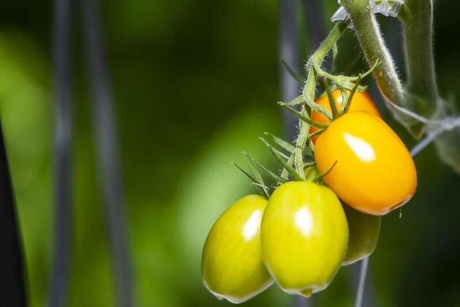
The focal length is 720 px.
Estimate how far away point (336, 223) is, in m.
0.255
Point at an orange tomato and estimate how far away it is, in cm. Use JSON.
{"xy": [366, 164], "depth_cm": 26.1}
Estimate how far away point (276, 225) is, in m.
0.253
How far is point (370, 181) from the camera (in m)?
0.259
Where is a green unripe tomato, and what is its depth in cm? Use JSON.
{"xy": [303, 236], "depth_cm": 25.0}
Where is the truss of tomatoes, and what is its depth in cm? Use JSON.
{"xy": [312, 206], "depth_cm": 25.0}
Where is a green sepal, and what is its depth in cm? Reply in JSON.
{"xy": [305, 118], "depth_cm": 26.1}
